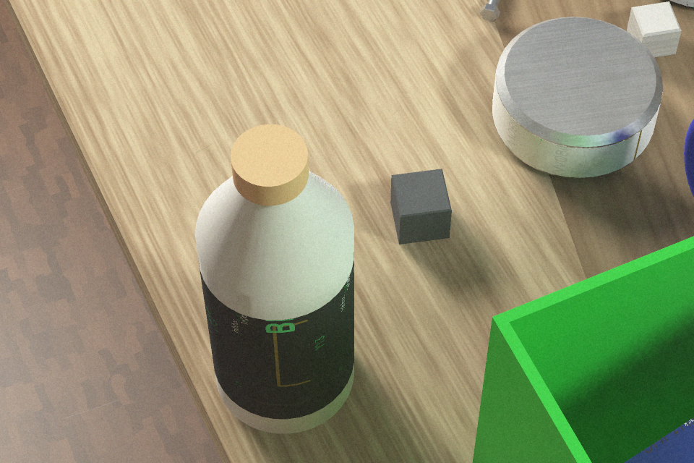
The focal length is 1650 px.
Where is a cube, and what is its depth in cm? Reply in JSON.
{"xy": [421, 206], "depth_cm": 80.5}
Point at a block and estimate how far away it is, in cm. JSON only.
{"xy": [656, 27], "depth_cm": 87.3}
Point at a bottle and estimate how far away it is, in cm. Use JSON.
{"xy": [278, 285], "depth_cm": 66.2}
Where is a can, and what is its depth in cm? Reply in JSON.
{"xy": [576, 97], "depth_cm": 82.9}
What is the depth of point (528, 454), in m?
0.561
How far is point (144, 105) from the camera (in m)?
0.872
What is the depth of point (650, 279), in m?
0.564
